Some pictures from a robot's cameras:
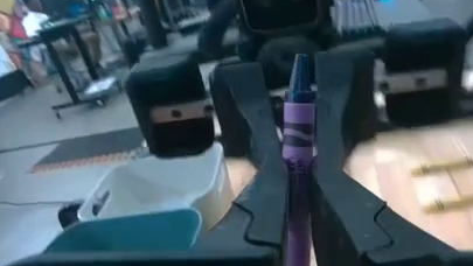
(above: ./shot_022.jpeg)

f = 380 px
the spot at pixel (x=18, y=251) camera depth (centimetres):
227
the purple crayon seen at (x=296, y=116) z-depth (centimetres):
10
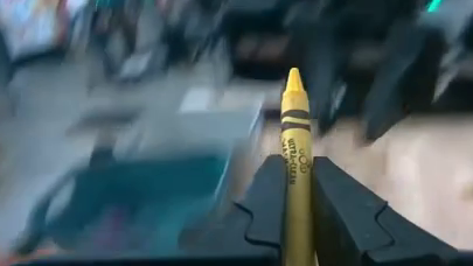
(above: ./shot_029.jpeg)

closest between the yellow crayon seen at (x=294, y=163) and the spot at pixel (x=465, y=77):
yellow crayon seen at (x=294, y=163)
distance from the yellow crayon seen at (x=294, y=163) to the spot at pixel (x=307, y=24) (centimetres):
14
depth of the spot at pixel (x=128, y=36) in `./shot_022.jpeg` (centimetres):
448
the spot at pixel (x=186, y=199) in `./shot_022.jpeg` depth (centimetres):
64
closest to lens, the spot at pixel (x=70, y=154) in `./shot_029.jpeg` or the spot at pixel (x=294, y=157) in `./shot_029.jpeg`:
spot at pixel (x=294, y=157) in `./shot_029.jpeg`
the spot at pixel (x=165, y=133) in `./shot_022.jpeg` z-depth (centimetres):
22
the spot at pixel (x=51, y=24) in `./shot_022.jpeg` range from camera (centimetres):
411
